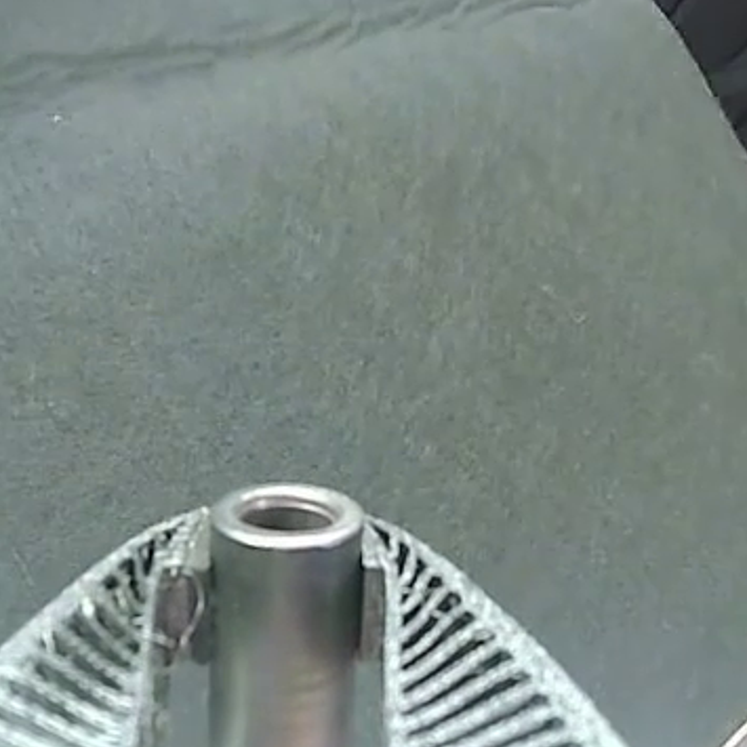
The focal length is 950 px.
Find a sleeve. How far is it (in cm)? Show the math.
Pixel: (278, 676)
Edge pixels: (214, 641), (359, 648)
Apparent size = sqrt((359 - 214)^2 + (648 - 641)^2) = 145 px
Actual size ≈ 1.9 cm
Distance from the camera = focal length * actual size / apparent size = 950 * 1.9 / 145 = 12.4 cm
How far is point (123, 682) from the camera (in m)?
0.099
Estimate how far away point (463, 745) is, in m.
0.092
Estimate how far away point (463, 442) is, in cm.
34.5
